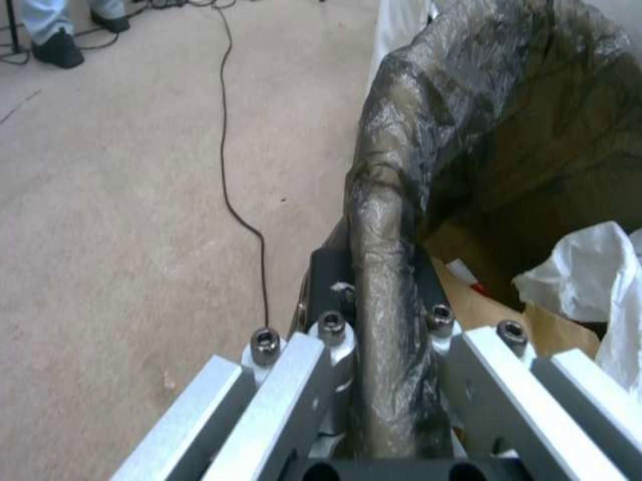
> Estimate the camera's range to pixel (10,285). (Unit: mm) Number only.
649
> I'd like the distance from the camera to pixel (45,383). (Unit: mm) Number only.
540
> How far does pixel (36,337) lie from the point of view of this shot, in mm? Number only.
587
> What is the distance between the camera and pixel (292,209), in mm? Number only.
769
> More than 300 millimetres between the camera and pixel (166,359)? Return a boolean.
true
